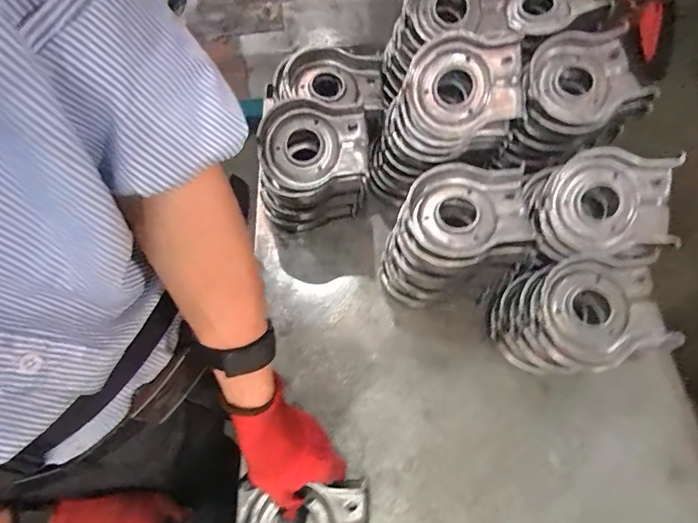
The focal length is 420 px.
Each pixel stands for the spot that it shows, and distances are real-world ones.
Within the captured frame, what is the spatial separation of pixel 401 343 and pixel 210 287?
0.926ft

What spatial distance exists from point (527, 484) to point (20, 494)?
1.537 feet

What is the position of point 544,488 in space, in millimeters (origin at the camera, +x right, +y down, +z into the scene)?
(203, 237, 436)

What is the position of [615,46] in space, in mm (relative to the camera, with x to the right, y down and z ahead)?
(300, -243, 472)

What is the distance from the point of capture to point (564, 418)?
471 millimetres

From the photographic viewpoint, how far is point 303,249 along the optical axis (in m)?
0.571

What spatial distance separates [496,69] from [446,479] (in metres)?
0.444

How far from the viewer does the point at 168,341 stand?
1.143ft

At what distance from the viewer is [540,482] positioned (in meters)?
0.439

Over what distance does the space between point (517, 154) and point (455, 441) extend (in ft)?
1.136

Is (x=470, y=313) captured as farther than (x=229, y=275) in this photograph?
Yes

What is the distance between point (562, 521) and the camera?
1.381 feet

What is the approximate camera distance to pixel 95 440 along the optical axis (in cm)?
32.7

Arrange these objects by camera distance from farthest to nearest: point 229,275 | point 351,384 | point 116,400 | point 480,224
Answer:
point 351,384, point 480,224, point 116,400, point 229,275

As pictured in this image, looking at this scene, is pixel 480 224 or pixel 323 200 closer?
pixel 480 224

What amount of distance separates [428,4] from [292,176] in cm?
26.1

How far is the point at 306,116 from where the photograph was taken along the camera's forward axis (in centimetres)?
48.4

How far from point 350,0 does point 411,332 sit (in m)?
1.632

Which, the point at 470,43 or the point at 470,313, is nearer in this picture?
the point at 470,43

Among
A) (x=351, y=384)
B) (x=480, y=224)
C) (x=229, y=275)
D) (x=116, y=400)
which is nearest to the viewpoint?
(x=229, y=275)

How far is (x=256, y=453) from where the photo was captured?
356mm

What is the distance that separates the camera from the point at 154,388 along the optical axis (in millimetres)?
345

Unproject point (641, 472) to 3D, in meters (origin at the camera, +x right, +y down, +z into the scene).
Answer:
(0.308, 0.223, 0.441)
